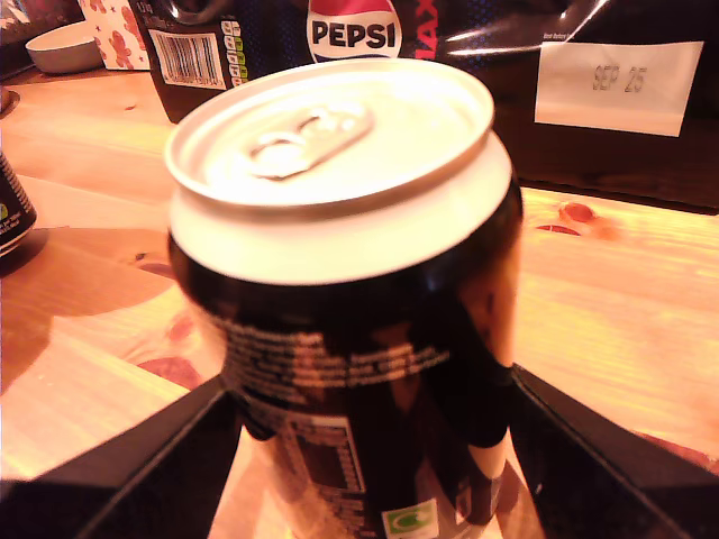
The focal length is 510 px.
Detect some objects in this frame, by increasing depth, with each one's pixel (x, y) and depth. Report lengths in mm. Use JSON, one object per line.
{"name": "black Pepsi multipack", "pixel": [604, 96], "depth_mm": 217}
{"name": "white bowl", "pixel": [71, 48], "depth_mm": 533}

